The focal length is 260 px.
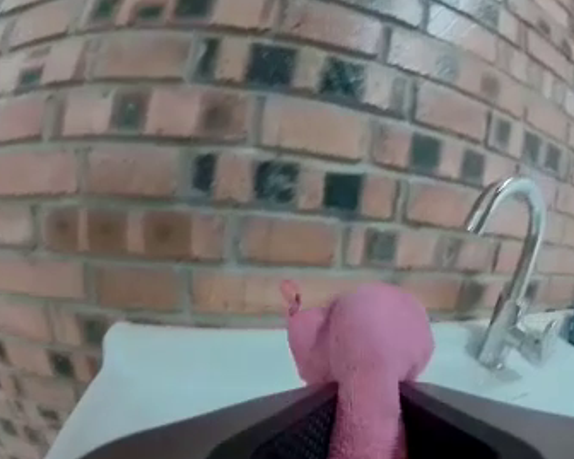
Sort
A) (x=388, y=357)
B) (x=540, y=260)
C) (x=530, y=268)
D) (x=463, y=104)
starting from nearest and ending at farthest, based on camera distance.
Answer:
1. (x=388, y=357)
2. (x=530, y=268)
3. (x=463, y=104)
4. (x=540, y=260)

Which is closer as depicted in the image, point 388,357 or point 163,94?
point 388,357

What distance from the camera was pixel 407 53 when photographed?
0.853 feet

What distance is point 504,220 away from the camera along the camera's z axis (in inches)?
11.83

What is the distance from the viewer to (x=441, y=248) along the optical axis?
0.992ft

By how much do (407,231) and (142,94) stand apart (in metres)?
0.338

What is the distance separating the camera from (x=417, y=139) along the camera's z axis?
0.913 ft

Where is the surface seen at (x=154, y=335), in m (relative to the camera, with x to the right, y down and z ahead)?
(-0.160, 0.118, 0.286)

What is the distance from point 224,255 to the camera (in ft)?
0.952

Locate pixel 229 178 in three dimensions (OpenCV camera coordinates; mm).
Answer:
(-60, -53, 278)

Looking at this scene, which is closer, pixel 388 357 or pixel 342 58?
pixel 388 357

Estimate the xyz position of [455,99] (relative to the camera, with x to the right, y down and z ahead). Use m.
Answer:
(0.203, -0.176, 0.271)

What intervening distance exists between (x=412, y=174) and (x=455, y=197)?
0.073m

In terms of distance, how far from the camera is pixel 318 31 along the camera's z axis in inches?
10.03

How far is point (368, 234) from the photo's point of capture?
0.295 meters

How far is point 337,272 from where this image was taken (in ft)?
0.984

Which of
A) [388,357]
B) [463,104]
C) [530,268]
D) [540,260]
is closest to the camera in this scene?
[388,357]

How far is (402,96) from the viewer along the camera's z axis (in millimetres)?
270

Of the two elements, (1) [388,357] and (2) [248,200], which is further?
(2) [248,200]

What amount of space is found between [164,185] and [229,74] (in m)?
0.131

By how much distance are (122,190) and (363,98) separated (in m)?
0.278

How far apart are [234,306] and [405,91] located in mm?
323

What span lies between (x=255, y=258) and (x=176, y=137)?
15.2cm
